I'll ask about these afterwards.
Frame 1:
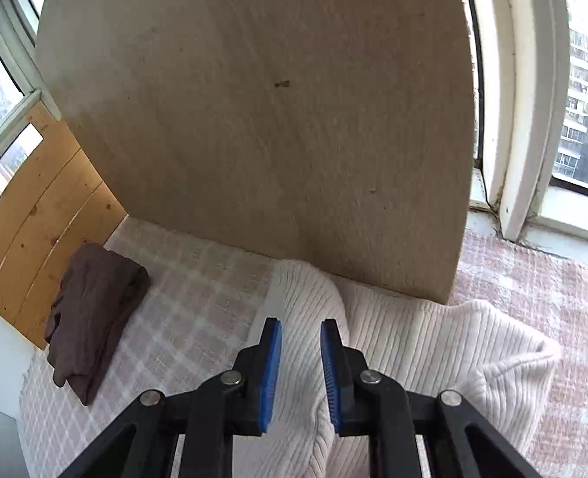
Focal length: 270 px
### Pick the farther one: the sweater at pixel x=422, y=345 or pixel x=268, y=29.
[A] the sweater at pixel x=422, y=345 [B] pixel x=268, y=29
A

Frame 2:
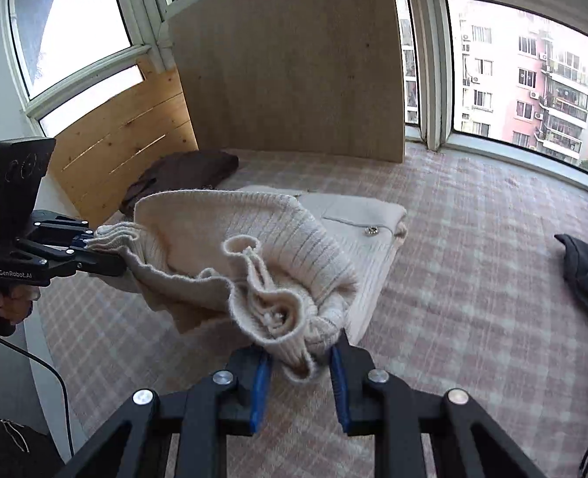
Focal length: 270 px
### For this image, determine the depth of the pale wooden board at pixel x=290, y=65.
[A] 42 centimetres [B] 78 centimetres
A

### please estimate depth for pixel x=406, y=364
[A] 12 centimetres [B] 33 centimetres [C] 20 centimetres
C

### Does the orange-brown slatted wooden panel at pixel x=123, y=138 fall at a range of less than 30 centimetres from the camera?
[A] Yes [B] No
B

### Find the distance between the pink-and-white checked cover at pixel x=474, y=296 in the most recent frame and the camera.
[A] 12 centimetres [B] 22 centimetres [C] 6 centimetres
B

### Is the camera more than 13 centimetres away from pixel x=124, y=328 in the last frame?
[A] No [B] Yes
B

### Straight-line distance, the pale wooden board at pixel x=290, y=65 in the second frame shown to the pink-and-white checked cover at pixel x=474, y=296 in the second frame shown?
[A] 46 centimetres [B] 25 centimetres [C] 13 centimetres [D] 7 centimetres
A

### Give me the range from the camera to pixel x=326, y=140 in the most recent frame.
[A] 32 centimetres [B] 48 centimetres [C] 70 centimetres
B

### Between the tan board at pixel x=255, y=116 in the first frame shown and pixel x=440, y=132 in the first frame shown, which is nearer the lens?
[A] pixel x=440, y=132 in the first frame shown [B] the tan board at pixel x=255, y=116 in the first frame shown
A

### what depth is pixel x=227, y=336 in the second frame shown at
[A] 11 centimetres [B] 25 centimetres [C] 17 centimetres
B

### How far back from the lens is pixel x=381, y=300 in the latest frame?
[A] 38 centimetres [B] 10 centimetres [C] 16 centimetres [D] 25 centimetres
D

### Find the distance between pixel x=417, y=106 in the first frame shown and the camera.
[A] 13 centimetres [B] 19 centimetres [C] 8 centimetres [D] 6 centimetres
C

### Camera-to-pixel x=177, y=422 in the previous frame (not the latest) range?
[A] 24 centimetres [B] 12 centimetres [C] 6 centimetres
C

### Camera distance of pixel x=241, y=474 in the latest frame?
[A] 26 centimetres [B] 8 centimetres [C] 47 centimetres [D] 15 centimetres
D

